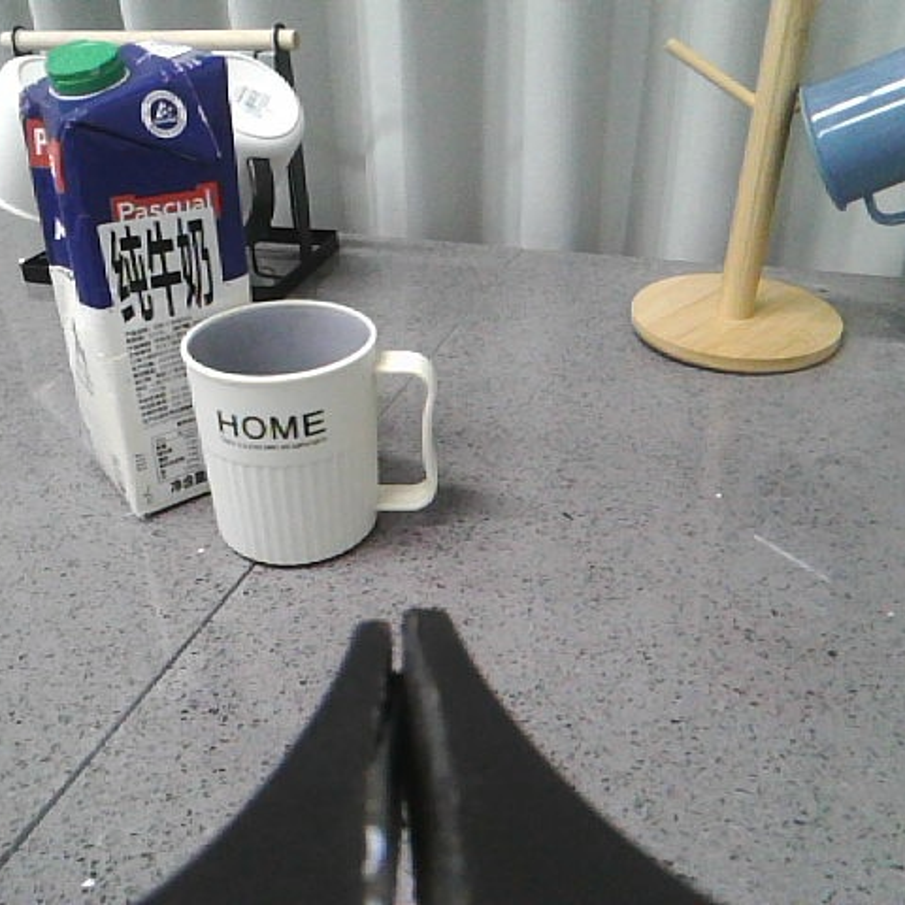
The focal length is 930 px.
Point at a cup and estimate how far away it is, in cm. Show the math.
Location: (255, 359)
Opposite edges: (294, 301), (346, 550)
Span in the image = √((346 - 294)² + (550 - 301)²) = 254 px
Actual span ≈ 11.5 cm
Distance = focal length × actual span / span in the image = 930 × 11.5 / 254 = 42.1 cm
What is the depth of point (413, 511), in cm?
44.7
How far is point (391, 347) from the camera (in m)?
0.605
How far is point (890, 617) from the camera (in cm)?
37.4
